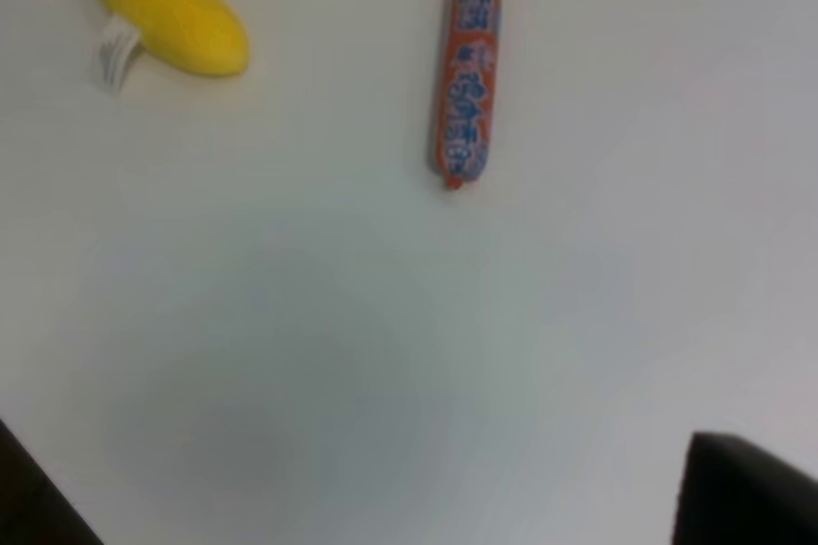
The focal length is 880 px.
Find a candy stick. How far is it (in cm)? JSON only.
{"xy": [468, 68], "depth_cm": 43.3}
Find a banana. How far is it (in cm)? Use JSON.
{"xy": [168, 10], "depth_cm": 44.9}
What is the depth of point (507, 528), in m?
0.359
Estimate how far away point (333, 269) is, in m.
0.412
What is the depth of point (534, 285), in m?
0.408
